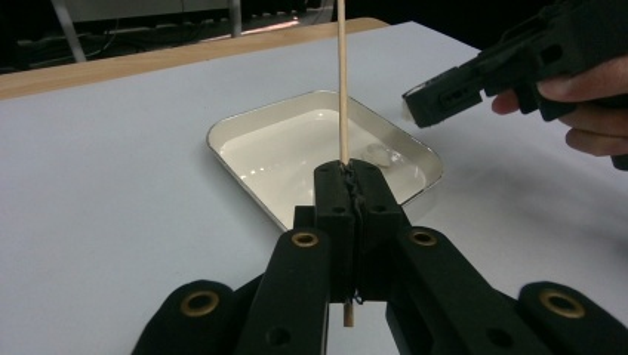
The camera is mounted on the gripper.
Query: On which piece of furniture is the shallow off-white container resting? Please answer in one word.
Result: Table
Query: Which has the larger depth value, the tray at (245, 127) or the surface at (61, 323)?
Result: tray at (245, 127)
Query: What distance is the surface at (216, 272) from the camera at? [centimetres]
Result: 18.6
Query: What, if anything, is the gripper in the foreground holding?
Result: The gripper is holding a thin, light-brown stick.
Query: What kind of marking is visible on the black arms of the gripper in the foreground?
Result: Brass-coloured rings
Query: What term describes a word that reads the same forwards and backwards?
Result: A palindrome
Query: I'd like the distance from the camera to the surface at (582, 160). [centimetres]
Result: 31.9
